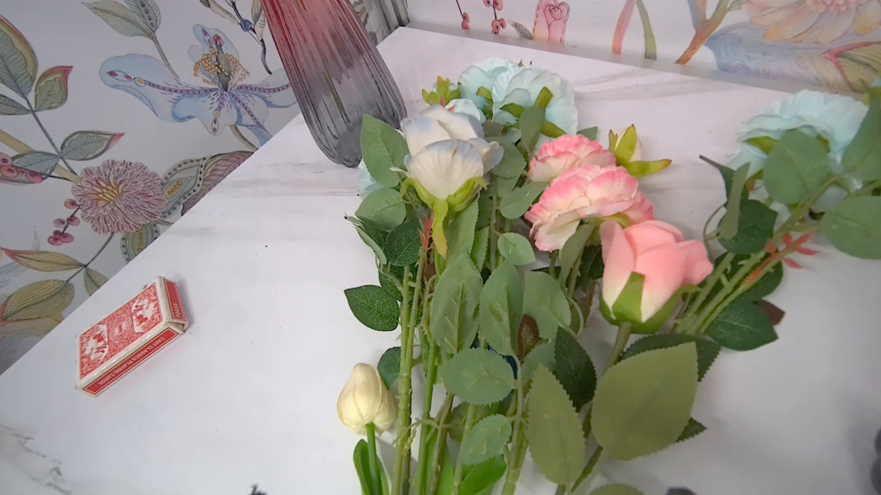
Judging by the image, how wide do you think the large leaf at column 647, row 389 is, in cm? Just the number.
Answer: 5.4
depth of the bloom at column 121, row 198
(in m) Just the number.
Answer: 0.479
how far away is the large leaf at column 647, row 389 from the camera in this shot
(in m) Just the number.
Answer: 0.210
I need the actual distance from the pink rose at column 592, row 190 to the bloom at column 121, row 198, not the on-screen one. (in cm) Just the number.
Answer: 55.2
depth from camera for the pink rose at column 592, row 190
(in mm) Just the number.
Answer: 235
